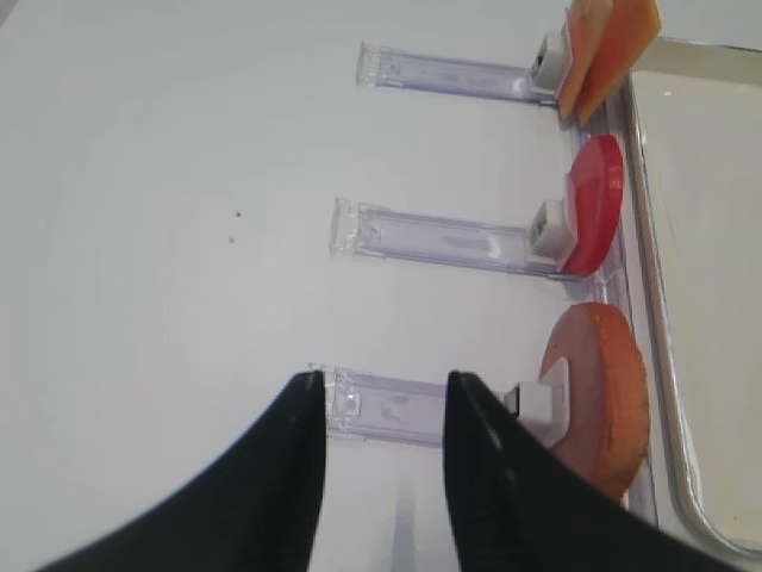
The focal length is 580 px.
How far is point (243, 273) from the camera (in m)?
0.359
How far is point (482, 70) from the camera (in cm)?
46.0
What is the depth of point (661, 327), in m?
0.353
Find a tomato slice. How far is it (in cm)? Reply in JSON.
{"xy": [597, 175], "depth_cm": 32.0}
